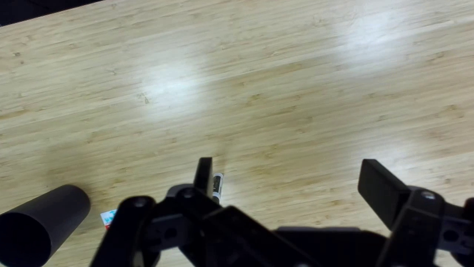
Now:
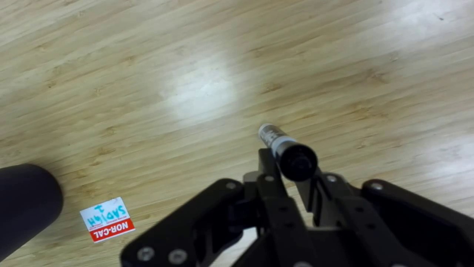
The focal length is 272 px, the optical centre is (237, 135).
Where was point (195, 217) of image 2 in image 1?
on the gripper
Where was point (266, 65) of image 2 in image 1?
[214, 143]
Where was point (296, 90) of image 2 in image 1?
[228, 157]
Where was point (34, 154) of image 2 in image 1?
[74, 179]
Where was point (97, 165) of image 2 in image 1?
[113, 187]
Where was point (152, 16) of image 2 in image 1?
[154, 112]
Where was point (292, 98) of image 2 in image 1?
[226, 160]
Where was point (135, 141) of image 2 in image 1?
[138, 176]
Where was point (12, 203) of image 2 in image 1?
[70, 210]
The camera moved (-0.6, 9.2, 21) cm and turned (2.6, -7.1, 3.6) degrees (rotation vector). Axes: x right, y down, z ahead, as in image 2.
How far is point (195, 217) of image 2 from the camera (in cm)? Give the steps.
In image 1: it moves with the camera, so can't triangulate
Depth ≈ 9.9 cm
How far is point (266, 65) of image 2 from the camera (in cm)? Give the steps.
In image 1: (214, 143)
Lens distortion: small
Without the rotation = (214, 143) rotated by (-2.6, 7.1, -3.6) degrees = (249, 156)
Shift in y = 156 - 65 = 91 px
Pixels from centre = 156 - 135 = 21 px
Depth = (focal length × move down - pixels from centre × move ahead) / shift = (272 × 9.2 - 21 × 21) / 91 = (2502.4 - 441) / 91 = 2061.4 / 91 = 22.7 cm
